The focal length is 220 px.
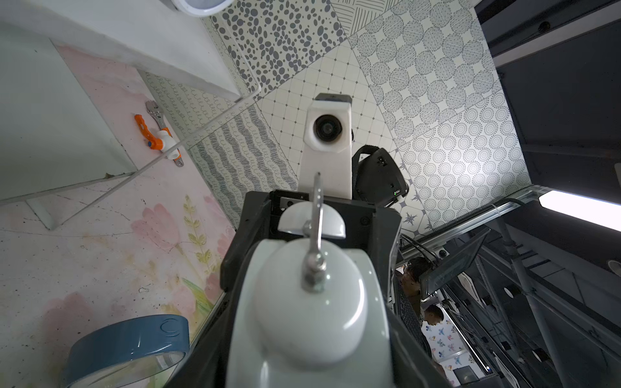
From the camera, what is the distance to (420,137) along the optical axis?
2.313ft

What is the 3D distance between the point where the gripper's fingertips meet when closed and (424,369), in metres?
0.047

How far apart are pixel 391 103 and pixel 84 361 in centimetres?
80.3

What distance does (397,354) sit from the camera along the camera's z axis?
0.067m

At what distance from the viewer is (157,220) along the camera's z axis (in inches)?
19.02

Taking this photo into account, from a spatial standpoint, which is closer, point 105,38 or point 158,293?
point 105,38

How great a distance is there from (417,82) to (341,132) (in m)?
0.653

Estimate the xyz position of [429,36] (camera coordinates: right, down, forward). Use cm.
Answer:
(36.3, -42.2, 64.1)

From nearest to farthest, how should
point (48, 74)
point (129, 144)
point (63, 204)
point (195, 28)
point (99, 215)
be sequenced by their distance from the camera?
point (195, 28)
point (48, 74)
point (63, 204)
point (99, 215)
point (129, 144)

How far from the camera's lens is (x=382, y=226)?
0.519ft

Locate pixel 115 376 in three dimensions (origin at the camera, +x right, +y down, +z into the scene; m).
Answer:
(-0.259, 0.239, 0.295)

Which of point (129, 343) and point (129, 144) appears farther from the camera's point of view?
point (129, 144)

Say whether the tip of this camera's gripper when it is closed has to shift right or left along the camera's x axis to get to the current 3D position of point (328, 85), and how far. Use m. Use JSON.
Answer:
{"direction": "right", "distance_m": 0.071}

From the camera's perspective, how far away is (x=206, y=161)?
2.573 ft

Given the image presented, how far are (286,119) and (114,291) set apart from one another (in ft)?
1.910

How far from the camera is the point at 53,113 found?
0.741 ft

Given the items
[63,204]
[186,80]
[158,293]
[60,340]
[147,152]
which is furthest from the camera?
[147,152]

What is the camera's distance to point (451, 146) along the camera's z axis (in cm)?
70.6

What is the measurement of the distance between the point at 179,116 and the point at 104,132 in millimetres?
549

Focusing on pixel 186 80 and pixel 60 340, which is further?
pixel 60 340

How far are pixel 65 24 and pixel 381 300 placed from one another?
0.482 feet

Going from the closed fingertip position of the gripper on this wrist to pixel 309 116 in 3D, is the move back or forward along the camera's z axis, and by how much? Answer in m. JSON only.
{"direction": "forward", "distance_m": 0.065}

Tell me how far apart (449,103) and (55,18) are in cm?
82.6

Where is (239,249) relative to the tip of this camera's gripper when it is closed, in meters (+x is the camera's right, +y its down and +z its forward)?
(-0.040, -0.016, 0.035)

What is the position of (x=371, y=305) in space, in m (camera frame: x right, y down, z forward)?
(0.022, 0.036, 0.072)

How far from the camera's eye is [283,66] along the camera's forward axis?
69.5cm

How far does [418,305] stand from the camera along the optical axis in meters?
1.162
